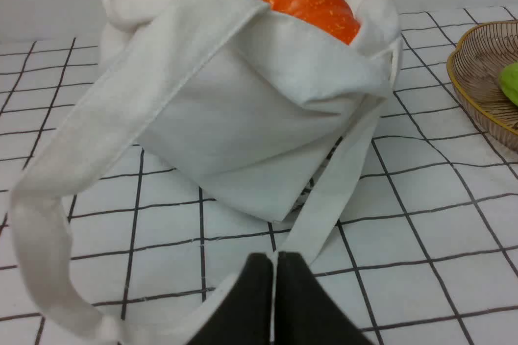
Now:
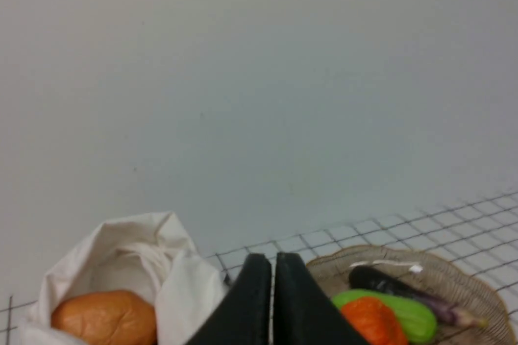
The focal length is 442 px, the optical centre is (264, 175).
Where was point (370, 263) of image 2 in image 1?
out of view
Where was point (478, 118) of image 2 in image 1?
out of view
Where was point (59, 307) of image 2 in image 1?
out of view
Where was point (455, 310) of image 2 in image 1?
out of view
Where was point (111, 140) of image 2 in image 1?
out of view
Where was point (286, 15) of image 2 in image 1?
out of view
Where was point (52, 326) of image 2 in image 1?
out of view
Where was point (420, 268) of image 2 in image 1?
out of view
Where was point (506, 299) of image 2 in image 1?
out of view
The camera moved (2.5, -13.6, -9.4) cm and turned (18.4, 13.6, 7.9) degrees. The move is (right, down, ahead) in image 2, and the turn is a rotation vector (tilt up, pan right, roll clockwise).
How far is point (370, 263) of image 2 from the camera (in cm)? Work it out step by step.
Same point in image 1: out of view, so can't triangulate
Depth by eye ≈ 62.0 cm
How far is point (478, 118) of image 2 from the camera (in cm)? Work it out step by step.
Same point in image 1: out of view, so can't triangulate
Depth by eye ≈ 76.5 cm
